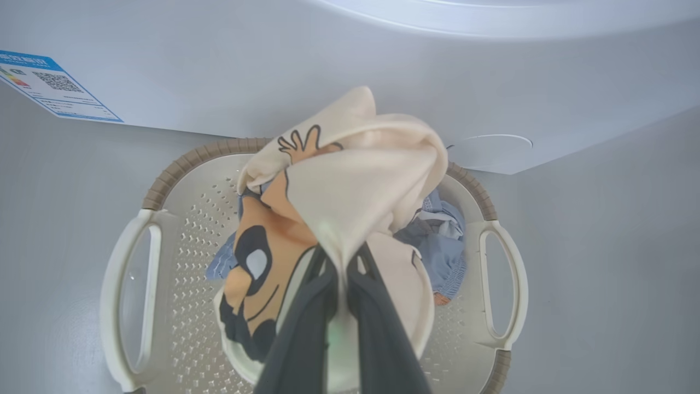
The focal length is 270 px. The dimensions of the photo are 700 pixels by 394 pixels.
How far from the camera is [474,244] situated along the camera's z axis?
0.241m

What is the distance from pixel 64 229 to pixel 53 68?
0.150m

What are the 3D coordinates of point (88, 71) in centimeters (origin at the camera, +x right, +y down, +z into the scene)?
(-16.3, -7.3, 16.1)

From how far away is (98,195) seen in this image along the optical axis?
23.9 centimetres

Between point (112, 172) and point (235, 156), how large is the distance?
6.13 inches

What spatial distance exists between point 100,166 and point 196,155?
5.86 inches

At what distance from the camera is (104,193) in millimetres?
241

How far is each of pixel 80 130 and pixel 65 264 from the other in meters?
0.121

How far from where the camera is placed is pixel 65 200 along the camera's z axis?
0.231 metres

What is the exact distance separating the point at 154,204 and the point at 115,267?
4.0 centimetres

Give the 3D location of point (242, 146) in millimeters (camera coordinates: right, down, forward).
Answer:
(-72, -28, 183)

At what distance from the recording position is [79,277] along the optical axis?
0.232 meters

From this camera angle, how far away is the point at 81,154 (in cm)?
23.6

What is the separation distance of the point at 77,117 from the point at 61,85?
0.176 feet

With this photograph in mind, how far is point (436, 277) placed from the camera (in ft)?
0.699

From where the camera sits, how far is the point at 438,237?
0.685 ft

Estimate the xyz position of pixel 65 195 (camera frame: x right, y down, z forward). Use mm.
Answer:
(-254, 7, 231)

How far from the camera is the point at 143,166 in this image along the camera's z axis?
0.254 metres
